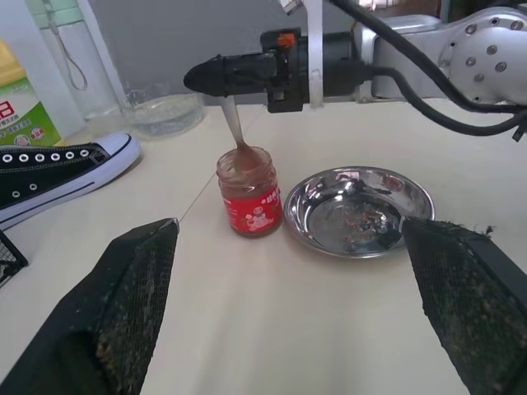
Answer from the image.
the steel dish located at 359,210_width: 14.4 centimetres
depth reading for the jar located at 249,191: 32.2 centimetres
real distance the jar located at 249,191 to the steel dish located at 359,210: 12.0 centimetres
